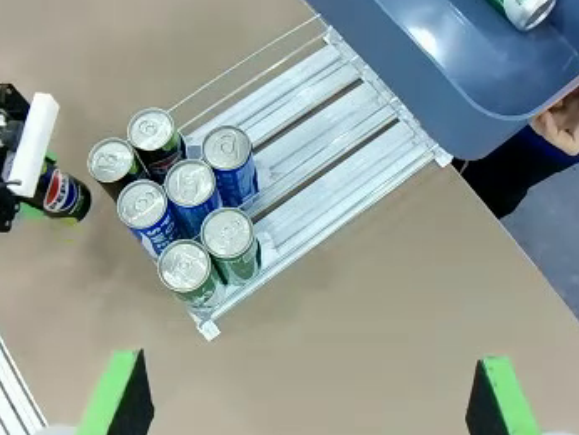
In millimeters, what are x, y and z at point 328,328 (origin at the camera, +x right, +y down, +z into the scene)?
(45, 129, 690)

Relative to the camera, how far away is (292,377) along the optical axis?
0.674 meters

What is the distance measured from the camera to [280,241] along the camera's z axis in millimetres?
718

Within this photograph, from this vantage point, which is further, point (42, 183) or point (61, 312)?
point (61, 312)

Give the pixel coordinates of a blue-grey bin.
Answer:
[435, 35]

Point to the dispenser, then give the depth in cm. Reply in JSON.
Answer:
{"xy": [318, 111], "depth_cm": 77.8}

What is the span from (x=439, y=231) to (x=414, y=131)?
136mm

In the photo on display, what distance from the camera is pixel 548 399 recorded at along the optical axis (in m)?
0.656

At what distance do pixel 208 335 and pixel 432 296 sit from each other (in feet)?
0.877

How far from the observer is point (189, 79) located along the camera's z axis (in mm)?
799

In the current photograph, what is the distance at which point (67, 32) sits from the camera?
0.831m

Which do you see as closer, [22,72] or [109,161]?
[109,161]

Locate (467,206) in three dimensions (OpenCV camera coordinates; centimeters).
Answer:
(22.3, -1.3, 73.2)

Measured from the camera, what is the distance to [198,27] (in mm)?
826

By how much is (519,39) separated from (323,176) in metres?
0.292

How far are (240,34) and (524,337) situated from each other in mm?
554

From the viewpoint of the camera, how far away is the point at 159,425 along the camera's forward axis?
658mm

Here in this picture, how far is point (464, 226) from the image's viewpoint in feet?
2.379

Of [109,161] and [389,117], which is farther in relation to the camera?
[389,117]

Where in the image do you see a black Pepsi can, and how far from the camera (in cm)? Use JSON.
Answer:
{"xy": [64, 194], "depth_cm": 59.1}
